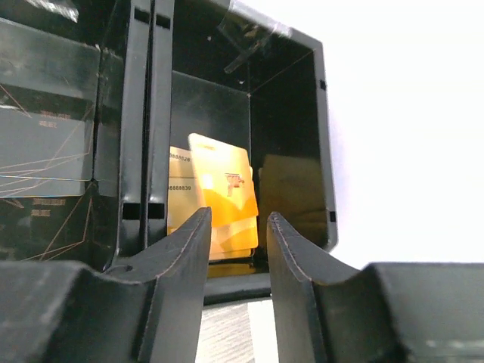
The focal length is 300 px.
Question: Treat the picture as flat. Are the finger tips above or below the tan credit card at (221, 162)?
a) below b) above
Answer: a)

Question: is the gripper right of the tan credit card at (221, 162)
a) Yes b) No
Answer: a)

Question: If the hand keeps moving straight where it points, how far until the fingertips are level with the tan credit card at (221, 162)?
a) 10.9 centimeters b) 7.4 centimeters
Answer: b)

